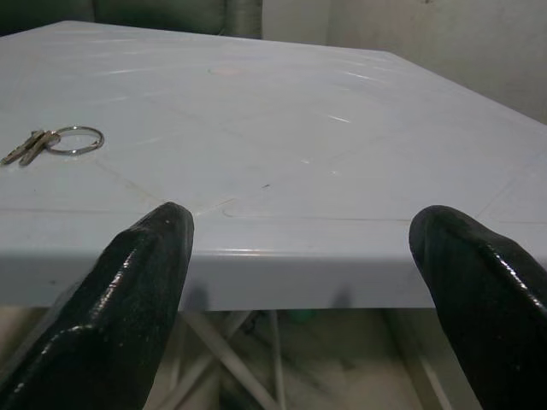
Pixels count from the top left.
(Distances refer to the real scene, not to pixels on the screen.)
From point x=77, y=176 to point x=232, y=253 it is 126 mm.
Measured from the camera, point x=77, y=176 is 233 mm away.
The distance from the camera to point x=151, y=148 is 280 mm.
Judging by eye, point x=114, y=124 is 314 mm from the camera.
